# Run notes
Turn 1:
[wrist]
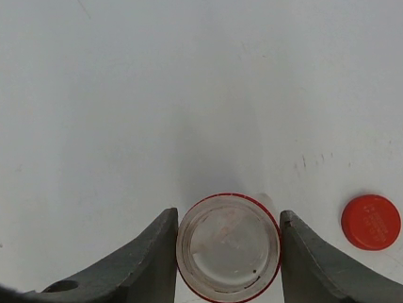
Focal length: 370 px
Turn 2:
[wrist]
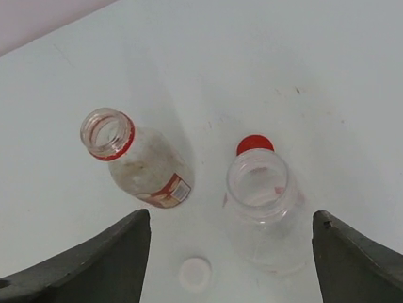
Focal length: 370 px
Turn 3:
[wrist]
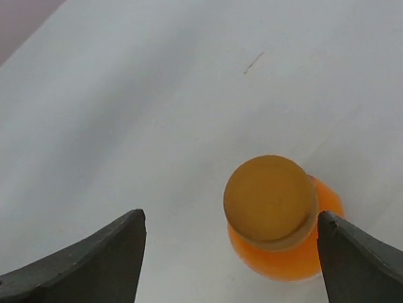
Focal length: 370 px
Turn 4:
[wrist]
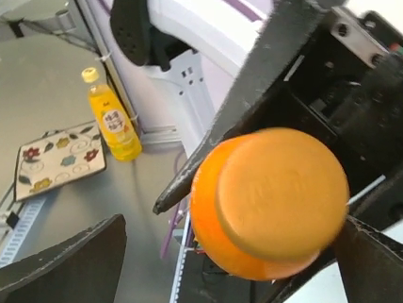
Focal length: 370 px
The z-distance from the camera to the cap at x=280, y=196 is 110 mm.
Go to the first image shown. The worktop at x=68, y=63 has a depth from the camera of 303 mm.
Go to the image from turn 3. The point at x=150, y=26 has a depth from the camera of 384 mm.
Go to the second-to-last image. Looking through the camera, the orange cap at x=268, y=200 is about 154 mm away.
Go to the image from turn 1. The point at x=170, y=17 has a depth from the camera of 303 mm.
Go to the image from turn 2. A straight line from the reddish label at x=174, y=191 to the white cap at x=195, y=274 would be 86 mm long.
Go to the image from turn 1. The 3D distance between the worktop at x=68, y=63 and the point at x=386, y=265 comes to 285 mm.
